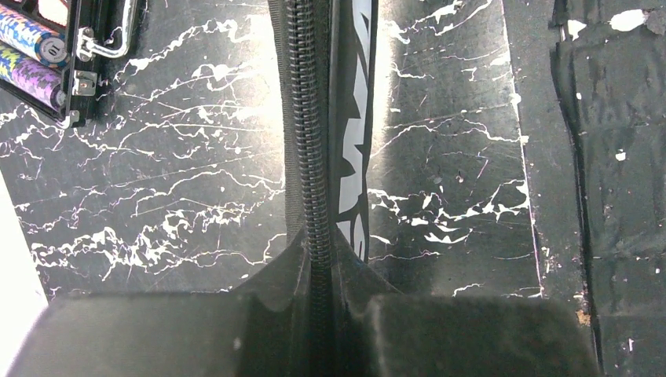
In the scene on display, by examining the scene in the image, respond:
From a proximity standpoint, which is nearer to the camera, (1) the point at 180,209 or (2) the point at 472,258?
(2) the point at 472,258

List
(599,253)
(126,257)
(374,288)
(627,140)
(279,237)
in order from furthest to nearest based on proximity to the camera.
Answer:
1. (126,257)
2. (279,237)
3. (599,253)
4. (627,140)
5. (374,288)

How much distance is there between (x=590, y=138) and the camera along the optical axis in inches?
9.70

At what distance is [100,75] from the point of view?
0.399m

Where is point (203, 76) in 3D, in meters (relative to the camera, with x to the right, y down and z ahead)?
(-0.128, -0.120, 0.351)

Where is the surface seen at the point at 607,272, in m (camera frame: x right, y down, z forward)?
(0.218, 0.063, 0.261)

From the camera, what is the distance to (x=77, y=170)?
1.494 feet

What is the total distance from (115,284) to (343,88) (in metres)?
0.489

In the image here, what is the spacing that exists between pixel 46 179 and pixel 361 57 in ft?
1.745

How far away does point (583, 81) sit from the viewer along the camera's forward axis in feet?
0.789

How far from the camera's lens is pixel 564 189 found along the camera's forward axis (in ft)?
0.854

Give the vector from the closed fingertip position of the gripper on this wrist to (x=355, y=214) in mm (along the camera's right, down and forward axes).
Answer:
(15, -7, 8)

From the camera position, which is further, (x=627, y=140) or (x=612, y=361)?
(x=612, y=361)

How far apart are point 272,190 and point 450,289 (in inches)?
7.66

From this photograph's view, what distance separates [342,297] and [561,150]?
0.256 m

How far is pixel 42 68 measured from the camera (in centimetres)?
38.7

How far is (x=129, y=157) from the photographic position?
41.4cm

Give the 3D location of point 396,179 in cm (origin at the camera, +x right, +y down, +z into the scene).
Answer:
(6.2, -1.1, 30.1)

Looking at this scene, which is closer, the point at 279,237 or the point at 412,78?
the point at 412,78

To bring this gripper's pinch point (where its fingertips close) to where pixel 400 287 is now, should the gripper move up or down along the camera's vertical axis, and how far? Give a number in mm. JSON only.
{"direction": "down", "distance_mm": 72}

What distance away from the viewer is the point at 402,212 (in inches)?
12.03

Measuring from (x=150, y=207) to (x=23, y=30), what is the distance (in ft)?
0.763

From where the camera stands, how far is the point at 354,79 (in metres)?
0.150

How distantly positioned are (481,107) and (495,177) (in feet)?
0.184

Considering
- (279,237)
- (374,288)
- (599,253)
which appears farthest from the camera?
(279,237)

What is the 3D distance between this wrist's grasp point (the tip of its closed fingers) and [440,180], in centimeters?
17.2

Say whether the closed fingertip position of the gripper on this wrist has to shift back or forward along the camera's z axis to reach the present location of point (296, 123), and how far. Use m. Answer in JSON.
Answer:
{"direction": "back", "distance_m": 0.053}
